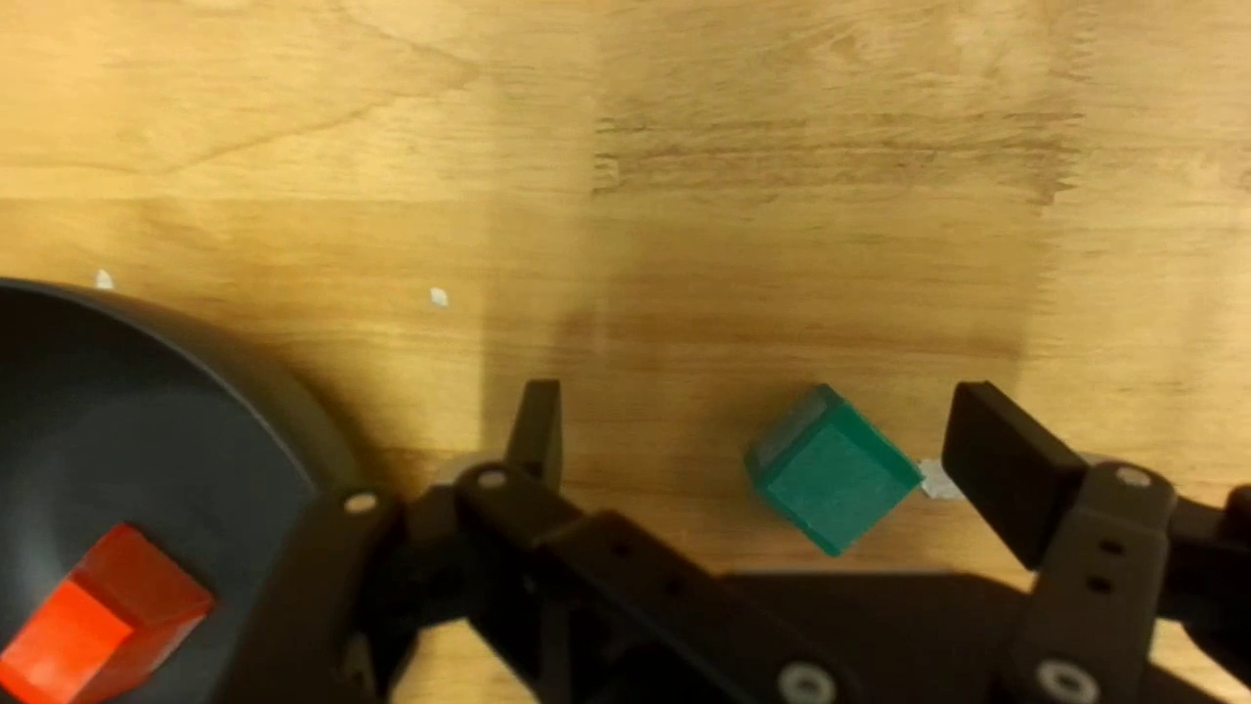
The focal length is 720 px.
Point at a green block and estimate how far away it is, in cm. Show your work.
Position in the image: (836, 480)
Edges: (781, 420), (877, 522)
Apparent size = √((877 − 781)² + (522 − 420)²) = 140 px
Real size ≈ 3.8 cm
Depth = focal length × real size ÷ apparent size = 720 × 3.8 ÷ 140 = 19.5 cm
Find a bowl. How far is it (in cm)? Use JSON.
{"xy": [185, 431], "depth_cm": 23.0}
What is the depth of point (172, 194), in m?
0.217
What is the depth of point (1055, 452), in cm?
12.7
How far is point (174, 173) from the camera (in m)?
0.216
